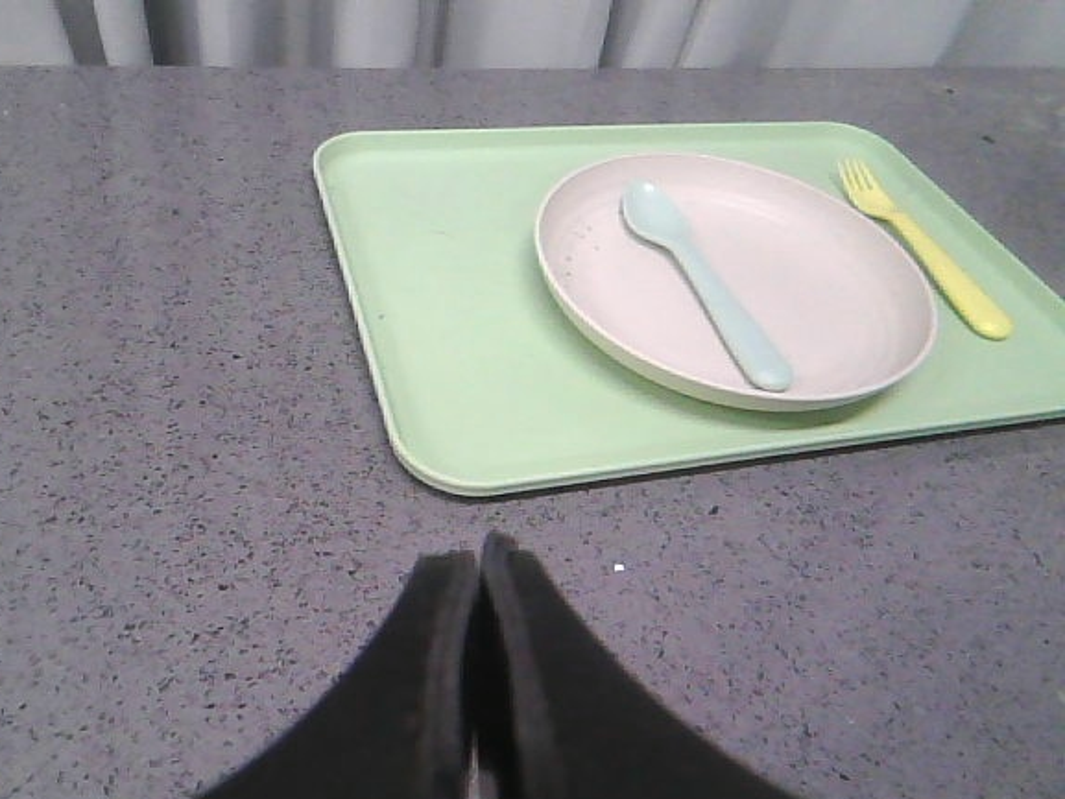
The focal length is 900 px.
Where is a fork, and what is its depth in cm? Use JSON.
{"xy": [870, 198], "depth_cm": 55.3}
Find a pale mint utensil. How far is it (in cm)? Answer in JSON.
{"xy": [652, 216], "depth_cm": 49.2}
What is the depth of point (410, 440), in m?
0.372
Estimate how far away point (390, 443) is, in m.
0.360
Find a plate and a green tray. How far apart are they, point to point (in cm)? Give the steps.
Plate: pixel (829, 285), depth ≈ 47.8 cm
Green tray: pixel (501, 401), depth ≈ 39.6 cm
Gap across the image ≈ 18.5 cm
Depth gap = 47.8 - 39.6 = 8.2 cm
Straight-line distance = √(gap across the image² + depth gap²) = √(18.5² + 8.2²) = 20.2 cm
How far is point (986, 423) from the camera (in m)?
0.416
